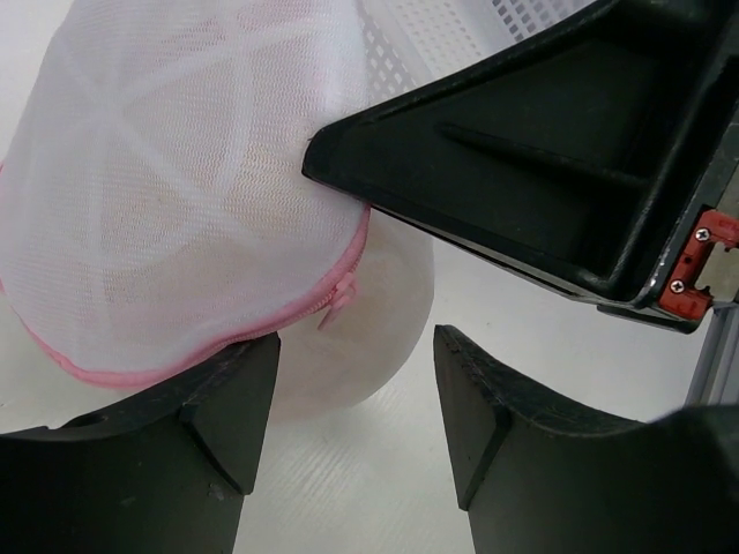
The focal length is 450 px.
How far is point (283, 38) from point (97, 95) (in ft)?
0.188

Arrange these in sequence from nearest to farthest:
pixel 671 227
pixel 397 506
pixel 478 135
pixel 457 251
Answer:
pixel 671 227 < pixel 478 135 < pixel 397 506 < pixel 457 251

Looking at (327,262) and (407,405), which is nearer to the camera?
(327,262)

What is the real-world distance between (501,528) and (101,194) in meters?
0.127

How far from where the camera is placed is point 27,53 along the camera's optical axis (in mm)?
254

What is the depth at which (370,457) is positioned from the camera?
0.967ft

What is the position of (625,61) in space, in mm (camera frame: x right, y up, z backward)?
(56, 49, -99)

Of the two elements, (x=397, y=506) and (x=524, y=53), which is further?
(x=397, y=506)

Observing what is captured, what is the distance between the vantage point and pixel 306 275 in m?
0.116

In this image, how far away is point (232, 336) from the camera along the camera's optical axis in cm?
12.1

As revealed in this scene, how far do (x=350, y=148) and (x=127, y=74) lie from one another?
0.069 metres

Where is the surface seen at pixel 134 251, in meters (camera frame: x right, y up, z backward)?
(-0.065, 0.009, -0.122)

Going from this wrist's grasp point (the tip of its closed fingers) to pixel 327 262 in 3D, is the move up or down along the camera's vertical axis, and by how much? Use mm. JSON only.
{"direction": "up", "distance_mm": 22}

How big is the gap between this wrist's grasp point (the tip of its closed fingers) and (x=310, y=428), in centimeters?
15.3

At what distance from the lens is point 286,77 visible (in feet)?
0.366

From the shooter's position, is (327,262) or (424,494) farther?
(424,494)

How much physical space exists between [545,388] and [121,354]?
11.5cm

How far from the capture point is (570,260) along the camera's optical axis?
100 millimetres

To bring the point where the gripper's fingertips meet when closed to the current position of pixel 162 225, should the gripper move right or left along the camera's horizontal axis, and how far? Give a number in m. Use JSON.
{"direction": "left", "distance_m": 0.050}

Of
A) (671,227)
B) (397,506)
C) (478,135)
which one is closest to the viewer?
(671,227)

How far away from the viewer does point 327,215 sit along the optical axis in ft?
0.372

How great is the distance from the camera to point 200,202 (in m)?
0.113

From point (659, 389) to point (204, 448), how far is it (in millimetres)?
508

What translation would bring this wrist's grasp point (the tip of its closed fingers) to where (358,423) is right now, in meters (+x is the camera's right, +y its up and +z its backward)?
(-0.003, -0.075, -0.147)

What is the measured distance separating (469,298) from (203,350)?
0.274 metres

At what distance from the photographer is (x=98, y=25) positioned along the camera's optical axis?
0.417ft

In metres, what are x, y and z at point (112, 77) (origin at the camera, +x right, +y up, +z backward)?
(-0.072, 0.057, -0.124)
